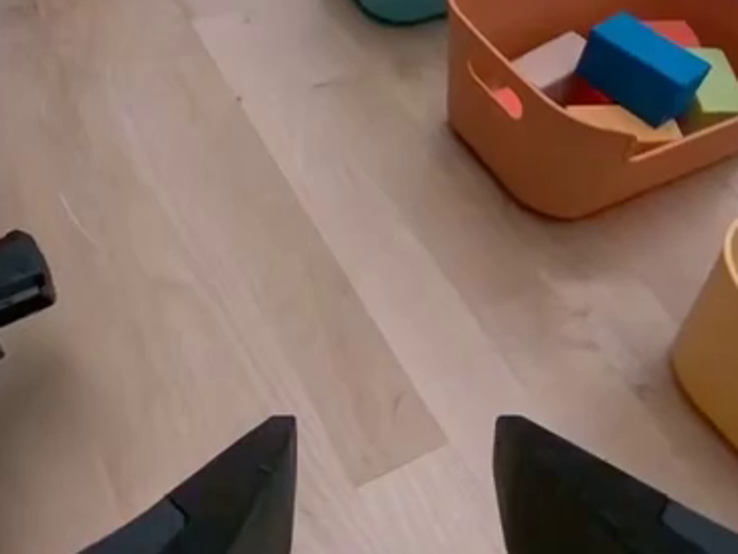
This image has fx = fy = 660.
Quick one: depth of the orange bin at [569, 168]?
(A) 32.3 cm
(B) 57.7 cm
A
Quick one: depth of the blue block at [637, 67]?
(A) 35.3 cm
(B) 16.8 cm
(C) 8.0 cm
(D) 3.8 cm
A
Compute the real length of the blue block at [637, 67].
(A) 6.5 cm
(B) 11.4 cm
A
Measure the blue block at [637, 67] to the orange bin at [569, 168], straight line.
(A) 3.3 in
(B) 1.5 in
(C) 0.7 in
A
